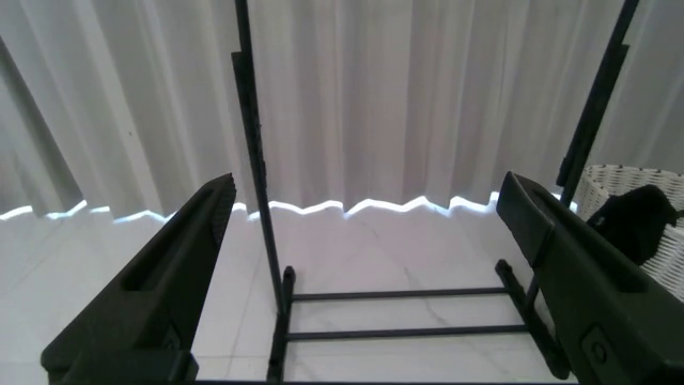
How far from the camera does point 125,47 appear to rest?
1136 millimetres

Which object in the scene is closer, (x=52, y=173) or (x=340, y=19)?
(x=340, y=19)

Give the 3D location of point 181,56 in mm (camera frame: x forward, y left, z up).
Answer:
(1163, 538, 464)

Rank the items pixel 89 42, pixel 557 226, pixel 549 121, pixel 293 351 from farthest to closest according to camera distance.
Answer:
pixel 549 121, pixel 89 42, pixel 293 351, pixel 557 226

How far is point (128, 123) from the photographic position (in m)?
1.254

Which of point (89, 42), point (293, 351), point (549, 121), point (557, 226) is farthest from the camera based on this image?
point (549, 121)

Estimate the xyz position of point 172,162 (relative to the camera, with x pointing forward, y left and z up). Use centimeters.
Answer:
(137.3, 66.7, 12.6)

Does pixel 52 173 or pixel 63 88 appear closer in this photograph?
pixel 63 88

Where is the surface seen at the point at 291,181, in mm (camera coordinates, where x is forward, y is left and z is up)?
(1434, 204, 52)

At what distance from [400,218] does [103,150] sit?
1.184 m

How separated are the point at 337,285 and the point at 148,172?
0.859 m

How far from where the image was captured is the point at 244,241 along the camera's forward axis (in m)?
1.317

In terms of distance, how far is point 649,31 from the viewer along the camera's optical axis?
1.167 meters

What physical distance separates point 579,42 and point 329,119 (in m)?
0.893

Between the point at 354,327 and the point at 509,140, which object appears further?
the point at 509,140

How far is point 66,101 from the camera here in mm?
1202

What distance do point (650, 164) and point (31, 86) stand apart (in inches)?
93.94

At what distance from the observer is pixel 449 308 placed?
1.047 m

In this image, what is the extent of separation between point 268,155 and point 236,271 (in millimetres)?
462

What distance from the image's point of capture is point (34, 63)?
45.83 inches

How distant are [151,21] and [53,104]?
0.499 m

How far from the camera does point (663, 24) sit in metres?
1.158

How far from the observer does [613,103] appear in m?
1.286
